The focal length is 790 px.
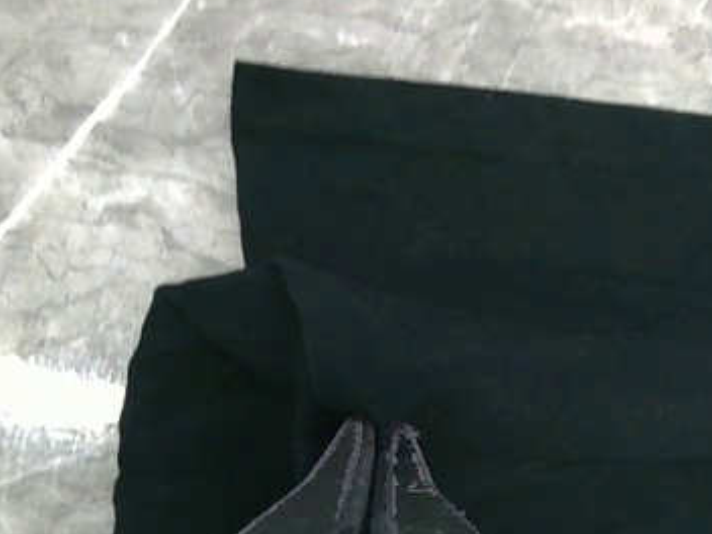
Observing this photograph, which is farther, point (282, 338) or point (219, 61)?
point (219, 61)

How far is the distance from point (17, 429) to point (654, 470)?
7.70 inches

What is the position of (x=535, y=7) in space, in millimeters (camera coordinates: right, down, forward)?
(64, -91, 285)

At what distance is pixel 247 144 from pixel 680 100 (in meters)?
0.16

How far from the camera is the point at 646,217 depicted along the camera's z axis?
27.6 centimetres

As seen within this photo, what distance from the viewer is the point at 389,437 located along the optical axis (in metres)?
0.13

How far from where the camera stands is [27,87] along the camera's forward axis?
0.782 feet

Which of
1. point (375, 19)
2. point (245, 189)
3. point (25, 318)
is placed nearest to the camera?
point (25, 318)

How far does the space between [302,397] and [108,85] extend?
0.357 feet

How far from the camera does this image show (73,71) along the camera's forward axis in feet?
0.80

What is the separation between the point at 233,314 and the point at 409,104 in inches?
3.60

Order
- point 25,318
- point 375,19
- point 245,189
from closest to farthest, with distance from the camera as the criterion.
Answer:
point 25,318, point 245,189, point 375,19

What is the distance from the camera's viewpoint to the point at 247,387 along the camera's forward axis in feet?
0.75

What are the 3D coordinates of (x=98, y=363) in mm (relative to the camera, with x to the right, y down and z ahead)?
(-72, 27, 227)

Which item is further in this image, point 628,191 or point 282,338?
point 628,191

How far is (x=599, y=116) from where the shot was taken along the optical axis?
28.2cm

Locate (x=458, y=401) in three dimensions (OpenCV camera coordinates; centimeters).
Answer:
(3.1, 4.0, 23.3)

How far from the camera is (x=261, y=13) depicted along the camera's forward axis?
260 millimetres

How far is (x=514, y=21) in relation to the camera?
0.926 feet

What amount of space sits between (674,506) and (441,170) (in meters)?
0.14

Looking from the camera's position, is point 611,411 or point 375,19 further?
point 375,19

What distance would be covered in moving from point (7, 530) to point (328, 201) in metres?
0.13

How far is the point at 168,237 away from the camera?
0.784ft
